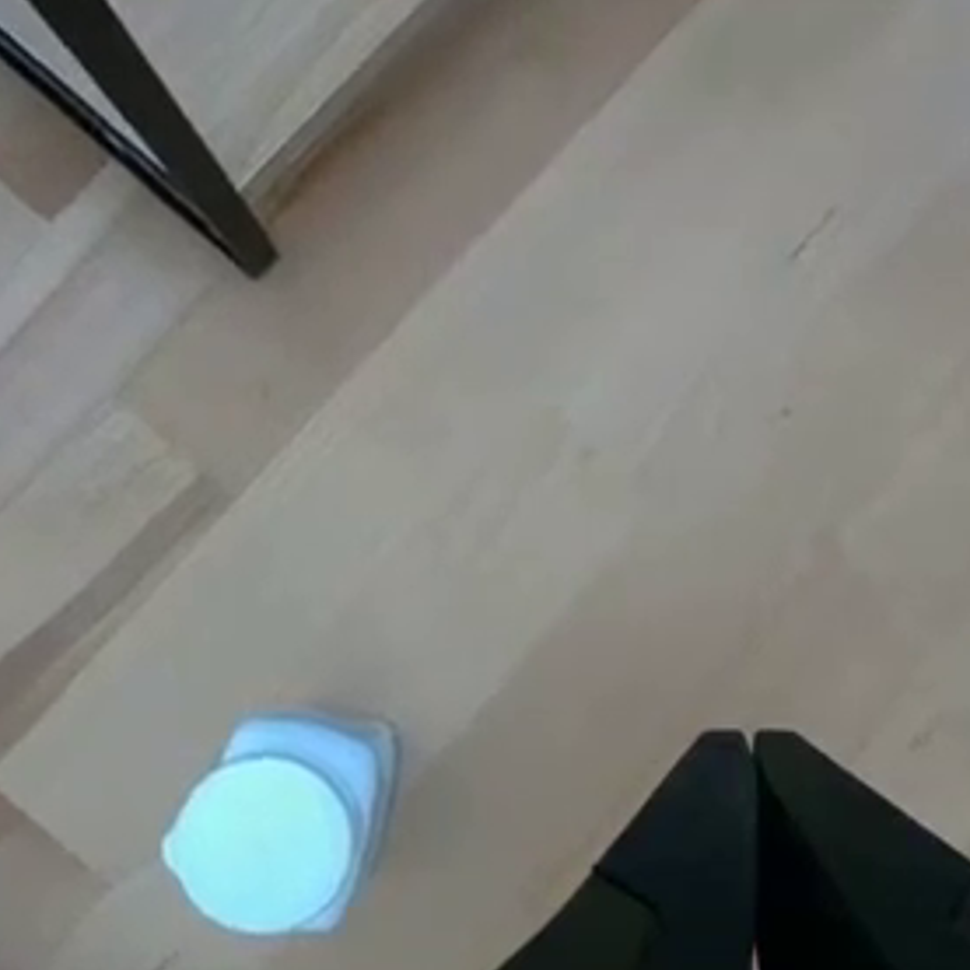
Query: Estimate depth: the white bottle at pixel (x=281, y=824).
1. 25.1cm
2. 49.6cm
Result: 1. 25.1cm
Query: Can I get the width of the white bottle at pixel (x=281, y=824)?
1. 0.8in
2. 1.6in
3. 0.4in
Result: 2. 1.6in
